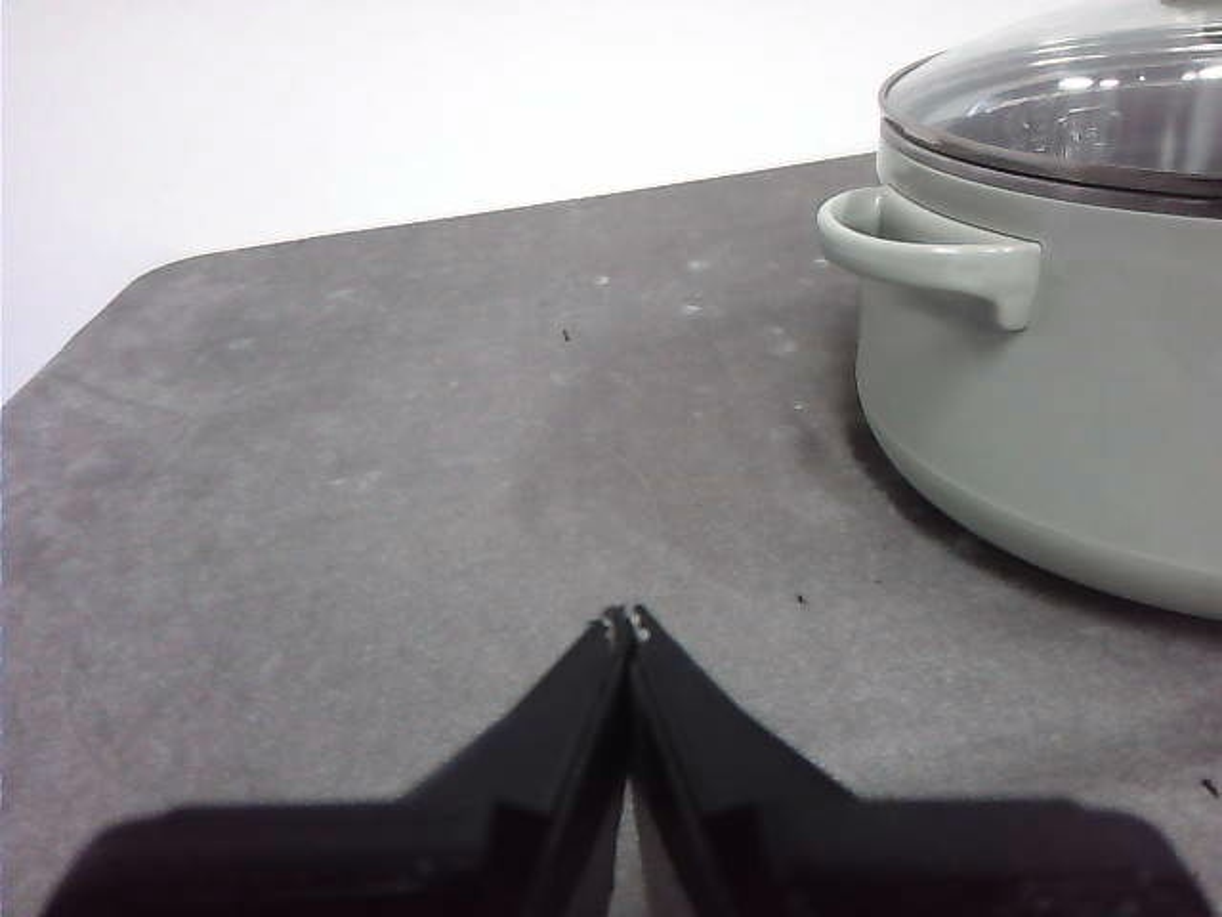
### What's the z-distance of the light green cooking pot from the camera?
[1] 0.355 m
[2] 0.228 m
2

